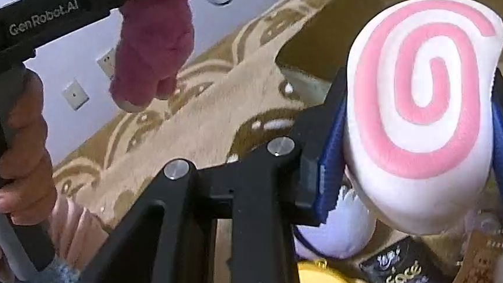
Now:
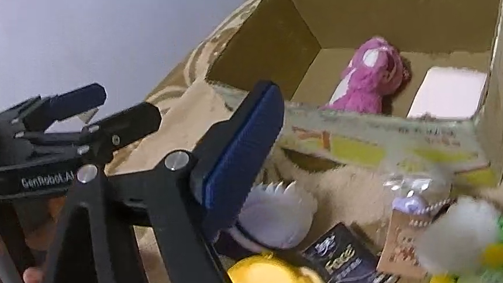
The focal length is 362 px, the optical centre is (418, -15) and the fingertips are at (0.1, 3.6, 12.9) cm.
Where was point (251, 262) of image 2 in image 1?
[302, 268]
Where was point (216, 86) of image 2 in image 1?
[288, 70]
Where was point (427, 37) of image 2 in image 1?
out of view
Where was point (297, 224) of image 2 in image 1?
[358, 233]
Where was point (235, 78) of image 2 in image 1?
[309, 63]
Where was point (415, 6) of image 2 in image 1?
out of view
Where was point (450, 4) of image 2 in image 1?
out of view
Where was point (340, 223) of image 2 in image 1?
[408, 236]
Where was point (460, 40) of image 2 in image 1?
out of view
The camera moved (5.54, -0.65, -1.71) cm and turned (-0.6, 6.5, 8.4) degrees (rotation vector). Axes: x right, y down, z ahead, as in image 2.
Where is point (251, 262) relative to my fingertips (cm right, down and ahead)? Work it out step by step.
In image 1: (302, 268)
Lens distortion: too large to triangulate
Depth ~ 19.3 cm
Right of the camera ~ -12.8 cm
Down from the camera ~ 21.2 cm
Offset = (right, down, depth) - fingertips = (-12.8, 21.2, 19.3) - (0.1, 3.6, 12.9) = (-12.9, 17.6, 6.4) cm
Would the fingertips close on that exact spot? no
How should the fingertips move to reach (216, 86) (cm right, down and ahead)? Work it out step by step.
In image 1: (288, 70)
Lens distortion: too large to triangulate
Depth ~ 26.4 cm
Right of the camera ~ -17.2 cm
Down from the camera ~ 8.6 cm
Offset = (right, down, depth) - fingertips = (-17.2, 8.6, 26.4) - (0.1, 3.6, 12.9) = (-17.3, 5.0, 13.5) cm
Would the fingertips close on that exact spot? no
